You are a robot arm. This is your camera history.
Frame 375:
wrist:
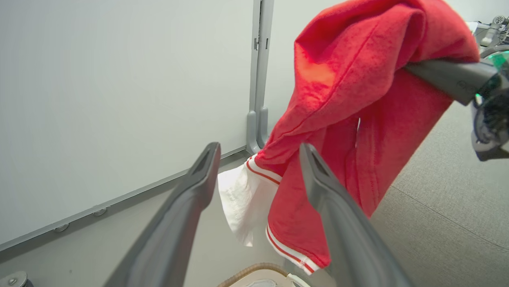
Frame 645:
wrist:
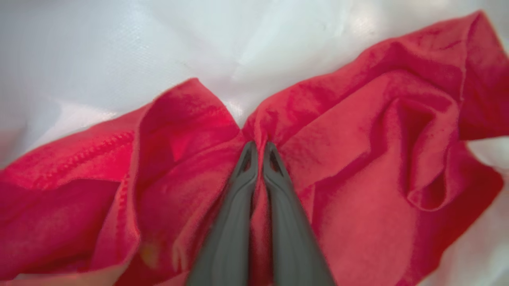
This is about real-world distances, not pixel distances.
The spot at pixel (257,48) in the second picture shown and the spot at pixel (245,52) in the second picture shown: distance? 0.3 in.
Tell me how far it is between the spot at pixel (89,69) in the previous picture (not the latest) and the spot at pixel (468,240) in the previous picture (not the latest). 32.5 in.
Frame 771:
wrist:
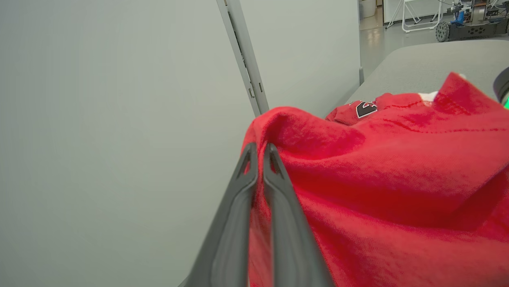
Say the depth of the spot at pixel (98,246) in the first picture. 22.2 in.
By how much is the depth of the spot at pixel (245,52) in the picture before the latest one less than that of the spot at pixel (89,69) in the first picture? 14.0 in.
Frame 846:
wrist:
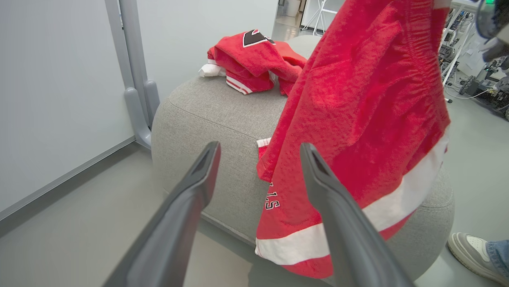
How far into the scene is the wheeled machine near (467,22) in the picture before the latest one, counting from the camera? 67.5 in.
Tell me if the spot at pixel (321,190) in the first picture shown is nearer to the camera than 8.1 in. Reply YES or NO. YES.
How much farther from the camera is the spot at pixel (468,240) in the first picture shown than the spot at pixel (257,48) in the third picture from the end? 7.4 in.
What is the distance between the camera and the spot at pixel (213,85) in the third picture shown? 24.8 in.
